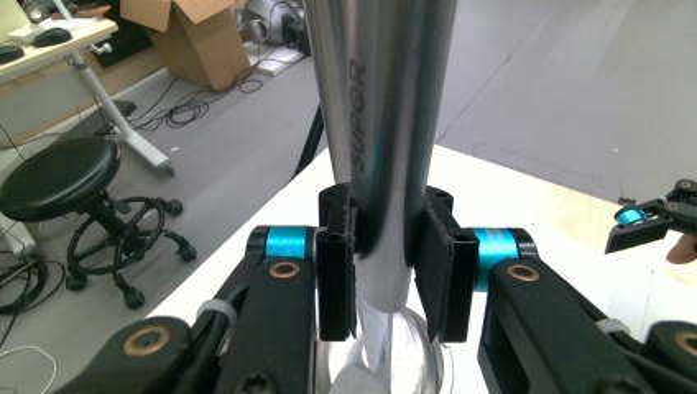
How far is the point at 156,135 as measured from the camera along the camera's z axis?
6.047ft

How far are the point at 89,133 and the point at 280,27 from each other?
1220 mm

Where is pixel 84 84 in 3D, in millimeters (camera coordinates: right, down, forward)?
(-1150, -490, 1540)

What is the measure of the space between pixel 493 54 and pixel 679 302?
1.878m

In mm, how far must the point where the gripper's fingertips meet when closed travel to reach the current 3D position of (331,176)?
451

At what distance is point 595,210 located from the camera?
46.6cm

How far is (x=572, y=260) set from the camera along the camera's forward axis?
40.9 cm

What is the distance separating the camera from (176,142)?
1785mm

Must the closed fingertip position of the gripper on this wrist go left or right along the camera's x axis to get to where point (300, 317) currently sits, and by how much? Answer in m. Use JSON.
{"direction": "left", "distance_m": 0.017}

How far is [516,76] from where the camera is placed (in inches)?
70.44

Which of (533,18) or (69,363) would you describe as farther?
(533,18)

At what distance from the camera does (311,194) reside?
54.1cm

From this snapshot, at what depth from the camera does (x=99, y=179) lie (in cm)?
97.3

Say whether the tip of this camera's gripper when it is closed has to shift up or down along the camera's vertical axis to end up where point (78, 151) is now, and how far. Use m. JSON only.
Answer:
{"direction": "up", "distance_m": 0.140}

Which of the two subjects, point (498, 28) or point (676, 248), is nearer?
point (676, 248)

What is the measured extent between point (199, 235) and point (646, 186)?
64.10 inches

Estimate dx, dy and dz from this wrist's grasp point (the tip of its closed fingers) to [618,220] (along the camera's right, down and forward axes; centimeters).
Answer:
(18.0, 0.9, 13.5)

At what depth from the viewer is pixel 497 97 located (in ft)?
5.531

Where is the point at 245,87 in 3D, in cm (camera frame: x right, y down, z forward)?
(-59.5, -63.2, 206.0)

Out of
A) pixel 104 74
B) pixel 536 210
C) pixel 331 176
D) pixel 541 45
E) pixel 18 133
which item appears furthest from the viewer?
pixel 104 74

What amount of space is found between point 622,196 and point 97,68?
2.698m

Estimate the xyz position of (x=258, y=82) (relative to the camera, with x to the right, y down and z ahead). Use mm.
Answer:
(-524, -666, 2079)

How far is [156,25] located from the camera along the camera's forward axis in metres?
1.764

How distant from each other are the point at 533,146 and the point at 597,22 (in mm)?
1241

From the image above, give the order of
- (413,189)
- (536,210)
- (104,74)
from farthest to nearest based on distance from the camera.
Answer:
(104,74)
(536,210)
(413,189)

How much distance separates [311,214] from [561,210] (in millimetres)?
337

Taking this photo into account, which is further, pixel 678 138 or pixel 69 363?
pixel 678 138
